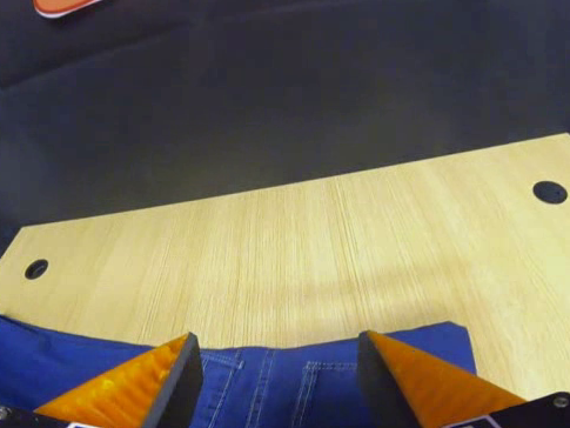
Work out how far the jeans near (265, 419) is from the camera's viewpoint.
Measured from the camera, the jeans near (265, 419) is 290 mm away.
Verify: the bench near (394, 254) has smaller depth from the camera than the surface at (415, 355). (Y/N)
N
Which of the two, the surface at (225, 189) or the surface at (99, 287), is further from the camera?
Between the surface at (225, 189) and the surface at (99, 287), the greater distance from the camera belongs to the surface at (225, 189).
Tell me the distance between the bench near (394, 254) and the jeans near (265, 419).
As the crow flies, the bench near (394, 254) to the jeans near (265, 419) is 258 mm.
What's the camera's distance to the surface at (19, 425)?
The surface at (19, 425) lies at roughly 64 mm from the camera.
